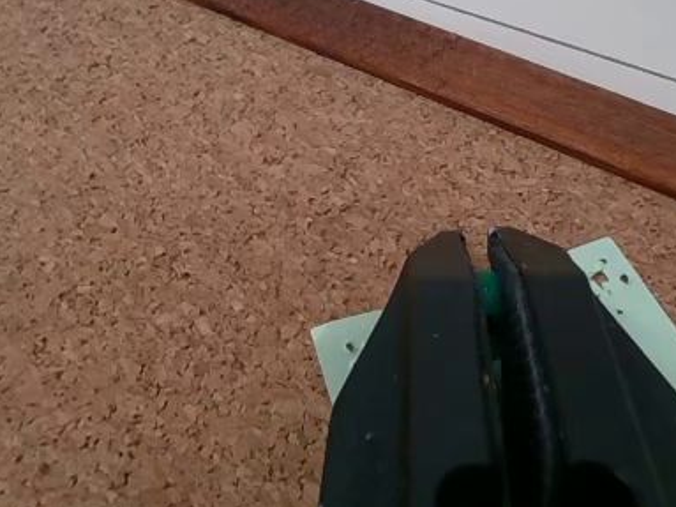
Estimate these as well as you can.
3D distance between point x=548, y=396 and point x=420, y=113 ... 7.3 centimeters
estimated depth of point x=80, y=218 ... 11.6 centimeters
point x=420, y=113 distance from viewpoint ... 12.7 centimeters
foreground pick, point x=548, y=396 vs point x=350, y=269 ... Point x=548, y=396
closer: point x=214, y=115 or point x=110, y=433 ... Point x=110, y=433
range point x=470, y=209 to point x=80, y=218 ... 6.3 centimeters
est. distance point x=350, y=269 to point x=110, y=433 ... 4.0 centimeters
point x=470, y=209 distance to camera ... 11.3 centimeters
